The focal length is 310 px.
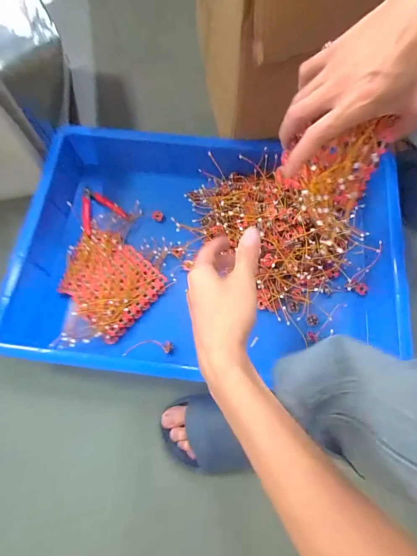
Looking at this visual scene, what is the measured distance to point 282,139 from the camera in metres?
0.322

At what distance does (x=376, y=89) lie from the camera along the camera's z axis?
0.238 meters

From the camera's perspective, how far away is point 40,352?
44.4 cm

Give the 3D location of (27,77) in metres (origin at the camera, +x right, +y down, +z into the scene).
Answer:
(-0.341, -0.379, 0.582)

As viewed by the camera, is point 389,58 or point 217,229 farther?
point 217,229

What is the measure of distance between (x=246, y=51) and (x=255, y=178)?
201mm

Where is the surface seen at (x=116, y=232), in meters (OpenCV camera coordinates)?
(-0.175, -0.086, 0.588)

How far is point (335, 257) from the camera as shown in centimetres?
52.8

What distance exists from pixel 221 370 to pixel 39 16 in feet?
2.399

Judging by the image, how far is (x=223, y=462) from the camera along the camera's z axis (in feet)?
1.448

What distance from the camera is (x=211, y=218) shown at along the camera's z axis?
572mm

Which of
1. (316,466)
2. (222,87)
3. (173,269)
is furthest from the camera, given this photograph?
(222,87)

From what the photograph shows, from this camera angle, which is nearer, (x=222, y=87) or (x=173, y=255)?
(x=173, y=255)

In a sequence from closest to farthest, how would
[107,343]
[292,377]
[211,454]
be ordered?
[292,377] < [211,454] < [107,343]

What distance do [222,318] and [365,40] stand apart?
0.246 metres

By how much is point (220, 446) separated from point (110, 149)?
0.542m

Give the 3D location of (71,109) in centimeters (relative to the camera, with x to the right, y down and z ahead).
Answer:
(-32.2, -39.8, 72.6)

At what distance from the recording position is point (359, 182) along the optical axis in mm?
329

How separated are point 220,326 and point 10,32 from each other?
2.120 feet

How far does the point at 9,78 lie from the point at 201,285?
59.3 centimetres

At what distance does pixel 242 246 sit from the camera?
29.0cm

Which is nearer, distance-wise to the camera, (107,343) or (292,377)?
(292,377)

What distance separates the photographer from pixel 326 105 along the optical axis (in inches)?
10.55
